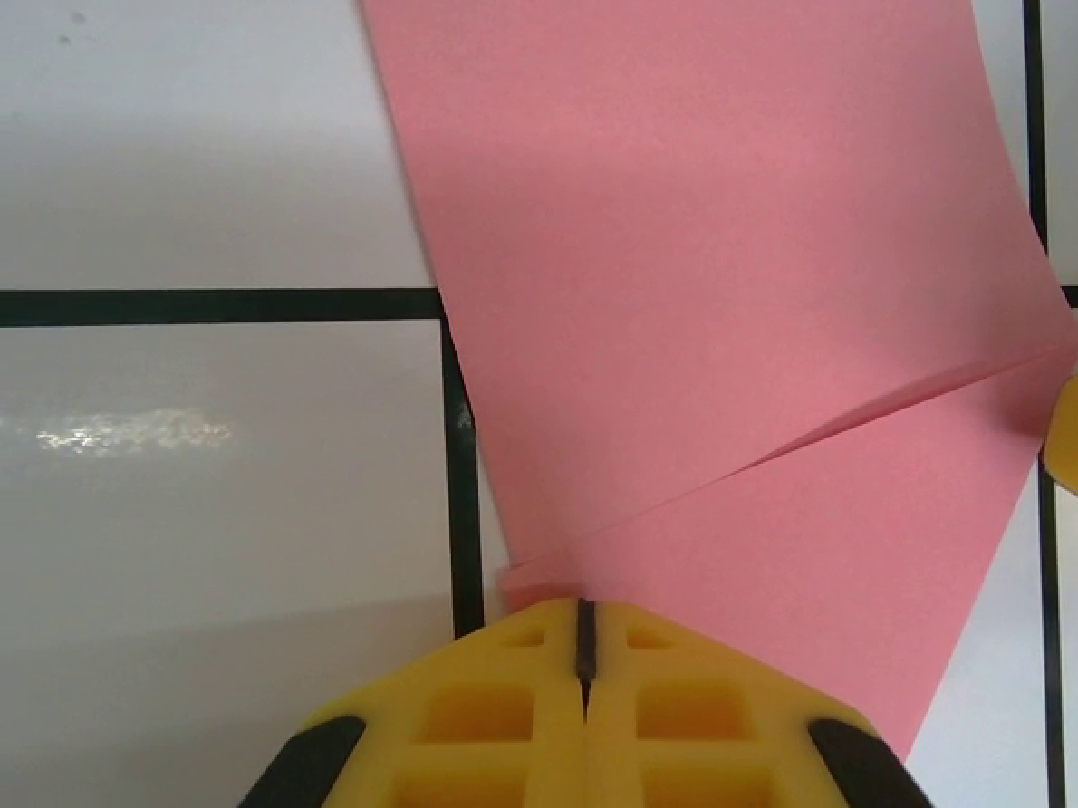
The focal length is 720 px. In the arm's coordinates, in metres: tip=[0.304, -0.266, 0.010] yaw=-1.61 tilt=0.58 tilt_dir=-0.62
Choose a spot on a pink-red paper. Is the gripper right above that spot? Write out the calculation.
Pink-red paper: pixel (721, 214)
Going straight down, the gripper lands at: (579, 630)
Offset right in the image ≈ 0.022 m
Offset up in the image ≈ 0.058 m
Image right, in the arm's axes = (cos(yaw), sin(yaw)) = (cos(-1.61), sin(-1.61)) = (-0.039, -0.999)
Image up, in the arm's axes = (-sin(yaw), cos(yaw)) = (0.999, -0.039)
Move = offset right * image right + offset up * image up = 0.022 * (-0.039, -0.999) + 0.058 * (0.999, -0.039) = (0.057, -0.024) m
New position = tip + move = (0.304, -0.266) + (0.057, -0.024) = (0.361, -0.290) m
Distance to move = sqrt(0.057^2 + (-0.024)^2) = 0.062 m
Lined up (within 0.02 m)? 0.062 >= 0.02, so no
